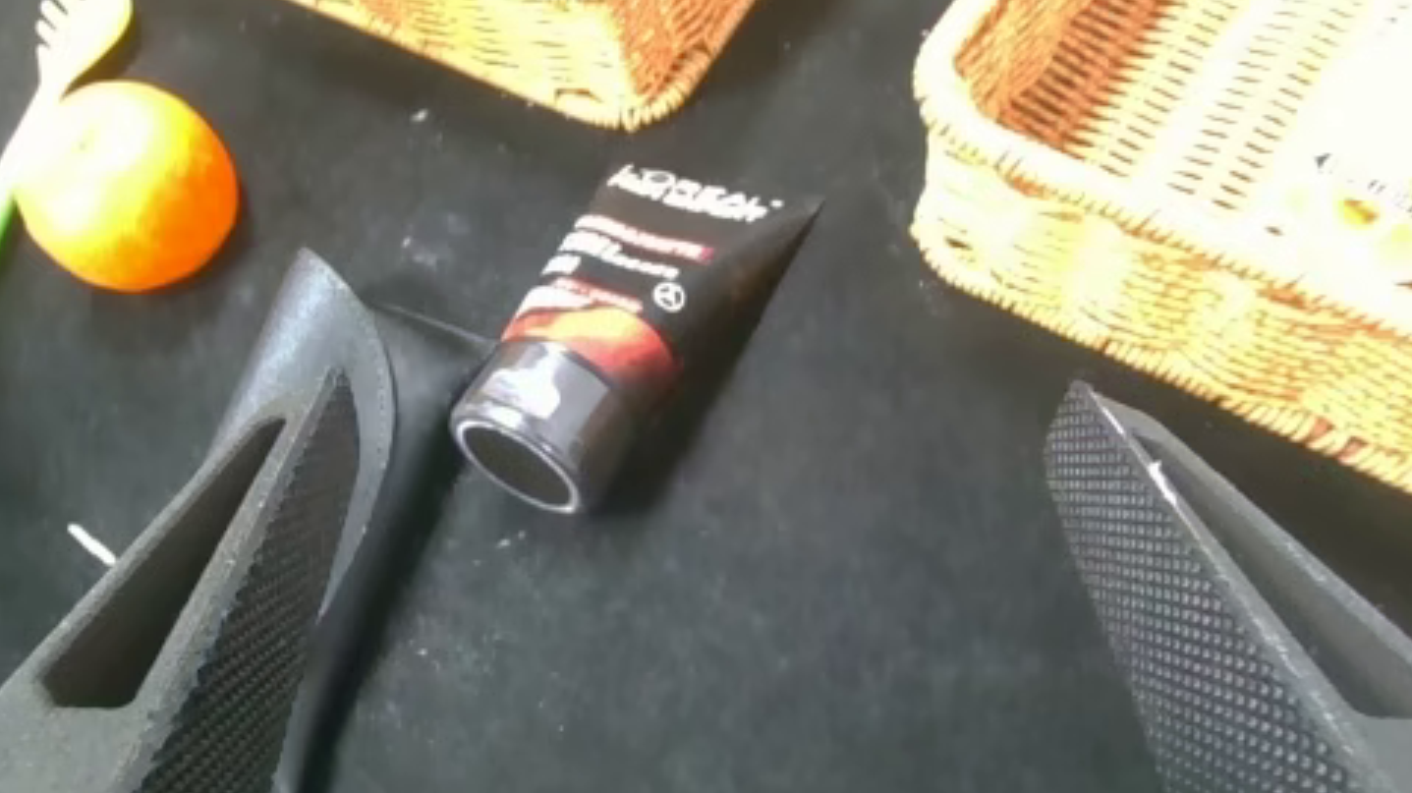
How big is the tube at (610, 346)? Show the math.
Real span ≈ 12.1 cm
Edge pixels: (511, 491), (720, 188)
Apparent span = sqrt((720 - 511)^2 + (491 - 188)^2) = 368 px
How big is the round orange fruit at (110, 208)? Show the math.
Real span ≈ 7.2 cm
Edge pixels: (64, 267), (189, 111)
Apparent span = sqrt((189 - 64)^2 + (267 - 111)^2) = 200 px
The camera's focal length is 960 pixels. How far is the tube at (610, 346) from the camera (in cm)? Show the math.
Depth = focal length * real span / apparent span = 960 * 12.1 / 368 = 31.6 cm
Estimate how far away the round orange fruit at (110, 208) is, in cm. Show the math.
Depth = focal length * real span / apparent span = 960 * 7.2 / 200 = 34.6 cm
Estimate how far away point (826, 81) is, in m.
0.33
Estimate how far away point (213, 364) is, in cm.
35.4
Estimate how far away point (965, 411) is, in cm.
27.4
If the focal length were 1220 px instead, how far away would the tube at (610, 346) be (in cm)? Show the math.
Depth = focal length * real span / apparent span = 1220 * 12.1 / 368 = 40.1 cm
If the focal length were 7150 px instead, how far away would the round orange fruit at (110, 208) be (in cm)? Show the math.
Depth = focal length * real span / apparent span = 7150 * 7.2 / 200 = 257.4 cm
